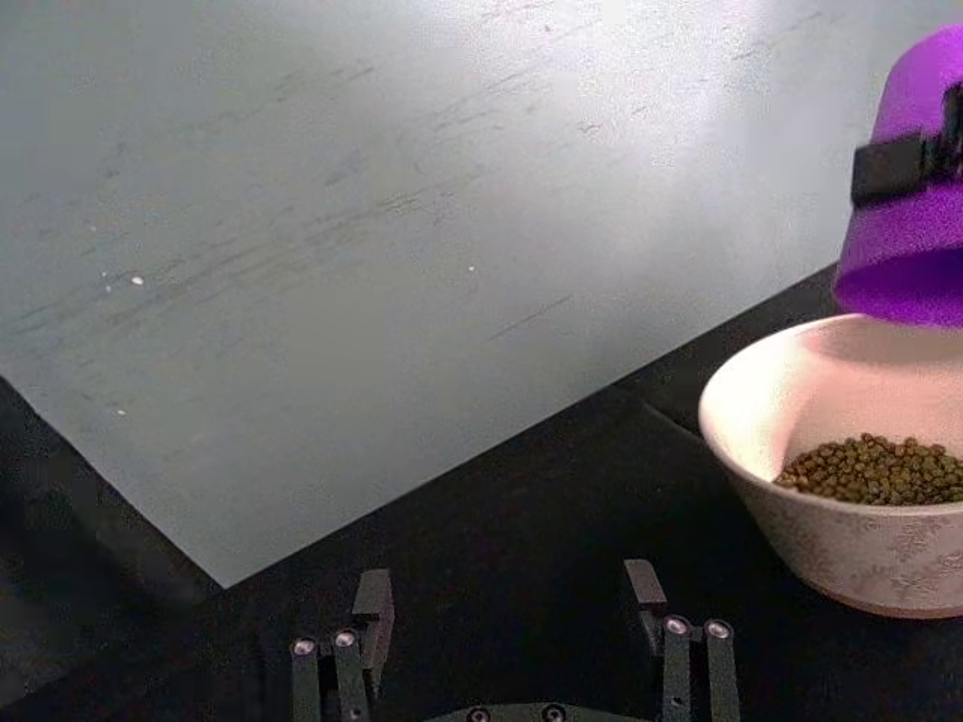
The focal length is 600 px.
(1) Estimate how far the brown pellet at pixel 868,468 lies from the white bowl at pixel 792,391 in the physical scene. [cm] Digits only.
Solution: 4.7
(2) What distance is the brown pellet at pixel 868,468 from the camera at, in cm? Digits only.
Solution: 27.4
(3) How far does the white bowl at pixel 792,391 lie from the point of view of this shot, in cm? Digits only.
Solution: 29.3
